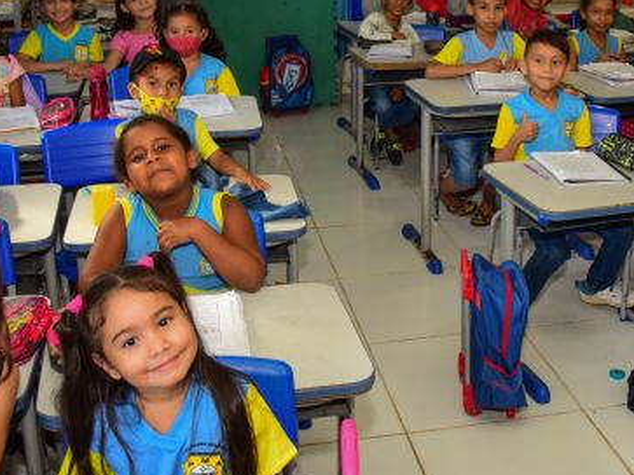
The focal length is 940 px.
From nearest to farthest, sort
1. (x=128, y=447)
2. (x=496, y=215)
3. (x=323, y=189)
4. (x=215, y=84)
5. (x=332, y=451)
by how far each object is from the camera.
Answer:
(x=128, y=447) < (x=332, y=451) < (x=496, y=215) < (x=215, y=84) < (x=323, y=189)

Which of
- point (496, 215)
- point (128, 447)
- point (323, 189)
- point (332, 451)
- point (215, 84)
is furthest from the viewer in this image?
point (323, 189)

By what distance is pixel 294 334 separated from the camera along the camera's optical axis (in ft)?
6.98

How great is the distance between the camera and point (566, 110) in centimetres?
349

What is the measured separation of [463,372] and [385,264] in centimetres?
109

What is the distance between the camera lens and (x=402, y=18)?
5.51 meters

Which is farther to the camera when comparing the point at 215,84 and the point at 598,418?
the point at 215,84

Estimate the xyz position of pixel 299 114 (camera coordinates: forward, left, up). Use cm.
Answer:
(643, 12, 84)

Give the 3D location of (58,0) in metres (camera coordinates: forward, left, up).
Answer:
(4.93, 1.33, 1.23)

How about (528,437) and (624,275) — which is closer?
(528,437)

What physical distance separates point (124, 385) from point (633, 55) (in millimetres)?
4103

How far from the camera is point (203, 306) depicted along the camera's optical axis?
2.12 m

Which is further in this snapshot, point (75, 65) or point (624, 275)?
point (75, 65)

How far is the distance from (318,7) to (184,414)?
5154 mm

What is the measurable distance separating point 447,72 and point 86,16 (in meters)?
2.75

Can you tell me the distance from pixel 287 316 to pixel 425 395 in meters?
1.02

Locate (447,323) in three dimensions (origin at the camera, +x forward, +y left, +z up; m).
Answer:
(3.52, -0.49, -0.32)

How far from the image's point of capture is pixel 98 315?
5.47 feet

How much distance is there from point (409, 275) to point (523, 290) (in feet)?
3.93

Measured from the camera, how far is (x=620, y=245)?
3.39m

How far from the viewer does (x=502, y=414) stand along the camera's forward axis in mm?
2940

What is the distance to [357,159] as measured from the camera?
5.28 m

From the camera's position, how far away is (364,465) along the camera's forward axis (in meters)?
2.74
